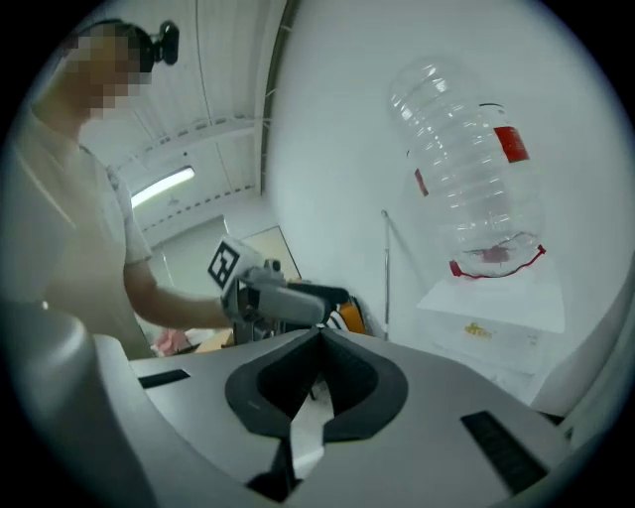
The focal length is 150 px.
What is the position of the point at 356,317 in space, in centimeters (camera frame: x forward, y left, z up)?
(106.3, -27.8, -46.4)

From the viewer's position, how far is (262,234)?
10.112 ft

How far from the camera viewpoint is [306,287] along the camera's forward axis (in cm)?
24.2

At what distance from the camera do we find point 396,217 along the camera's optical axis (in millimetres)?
607

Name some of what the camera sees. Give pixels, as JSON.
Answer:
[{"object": "dispenser", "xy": [500, 323]}]

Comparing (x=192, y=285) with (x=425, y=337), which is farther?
(x=192, y=285)

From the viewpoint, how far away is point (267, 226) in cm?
319.9

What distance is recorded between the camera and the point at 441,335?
25.5 centimetres

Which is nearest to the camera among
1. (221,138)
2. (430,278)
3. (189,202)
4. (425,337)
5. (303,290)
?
(303,290)

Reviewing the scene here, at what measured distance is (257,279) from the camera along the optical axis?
19.4 centimetres

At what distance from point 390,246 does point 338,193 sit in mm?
471

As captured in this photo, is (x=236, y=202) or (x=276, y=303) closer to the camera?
(x=276, y=303)

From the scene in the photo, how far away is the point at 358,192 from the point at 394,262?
16.15 inches

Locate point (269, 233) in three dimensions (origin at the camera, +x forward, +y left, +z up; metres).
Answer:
(3.110, 1.082, 0.468)

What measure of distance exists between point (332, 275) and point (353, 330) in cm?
59.8

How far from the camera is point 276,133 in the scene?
4.688 ft

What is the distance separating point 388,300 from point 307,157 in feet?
3.836

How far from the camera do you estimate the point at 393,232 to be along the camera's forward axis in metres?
0.652
